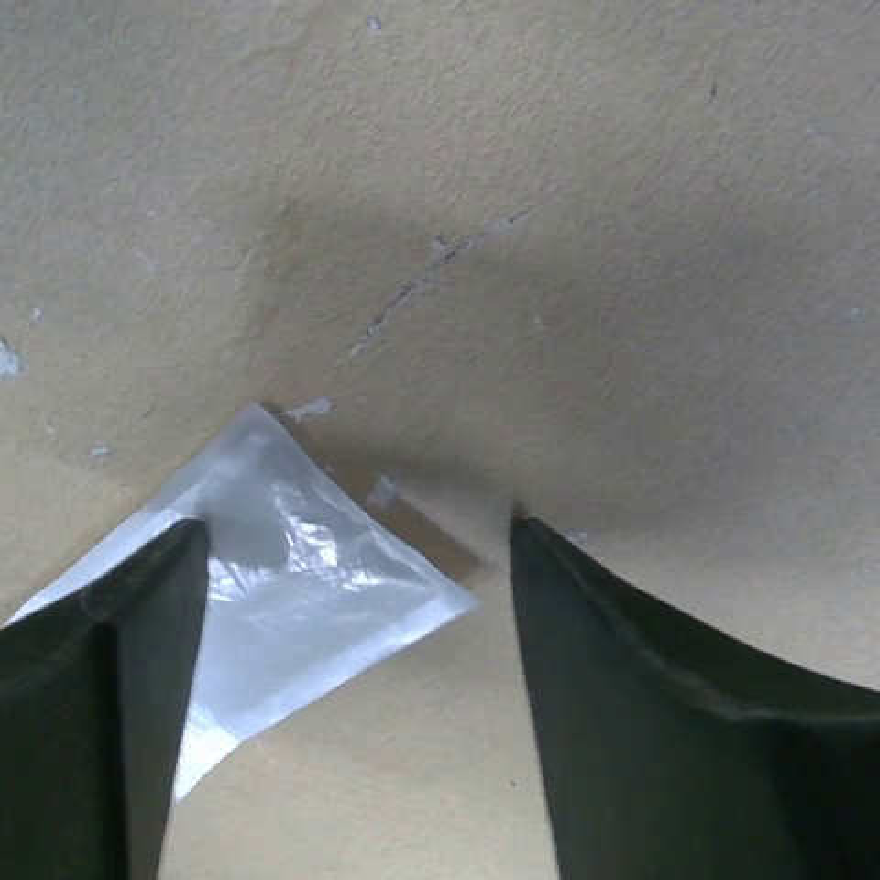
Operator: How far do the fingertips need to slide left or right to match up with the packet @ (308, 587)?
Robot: Probably 1.0 centimeters left.
